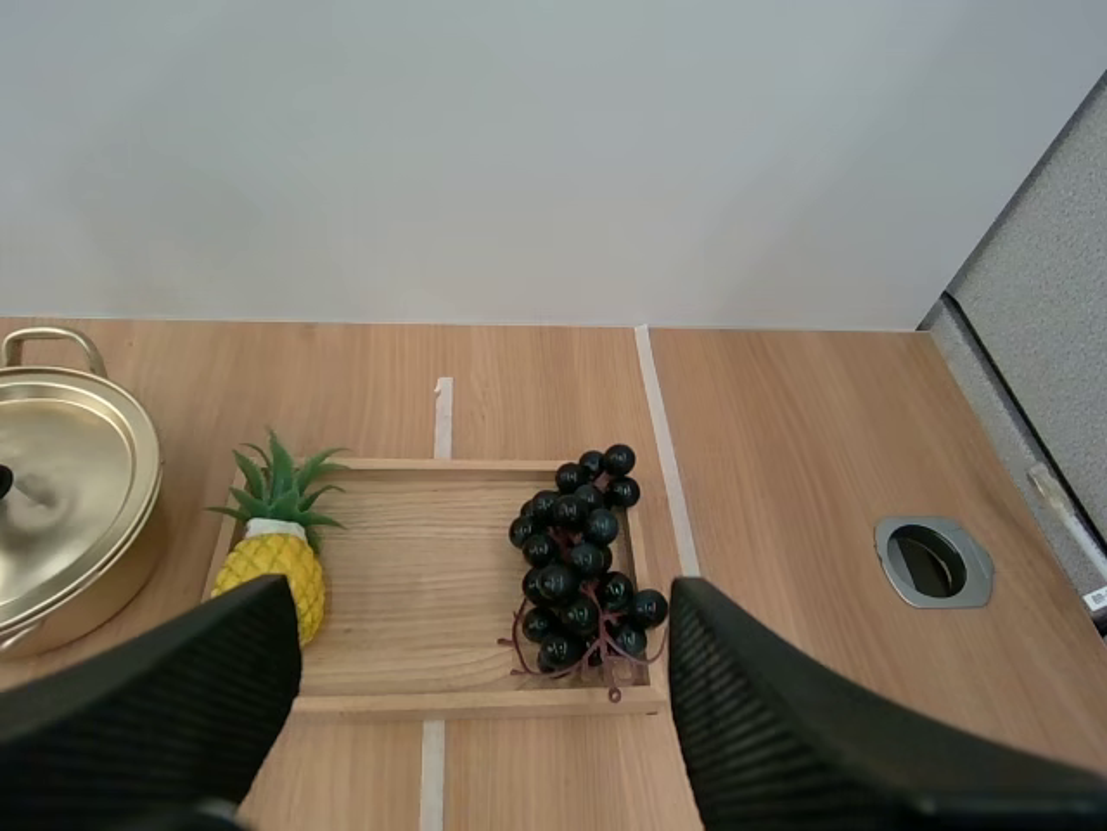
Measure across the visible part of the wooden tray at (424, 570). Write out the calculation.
Actual size ≈ 15.8 cm
Opposite edges: (479, 715), (483, 460)
Apparent size = √((483 - 479)² + (715 - 460)²) = 255 px
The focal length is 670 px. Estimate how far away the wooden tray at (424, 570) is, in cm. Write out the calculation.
Depth = focal length · actual size / apparent size = 670 · 15.8 / 255 = 41.5 cm
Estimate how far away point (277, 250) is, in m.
0.48
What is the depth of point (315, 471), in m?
0.41
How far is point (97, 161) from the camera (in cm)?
41.4
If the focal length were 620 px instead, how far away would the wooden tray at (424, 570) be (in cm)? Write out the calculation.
Depth = focal length · actual size / apparent size = 620 · 15.8 / 255 = 38.4 cm
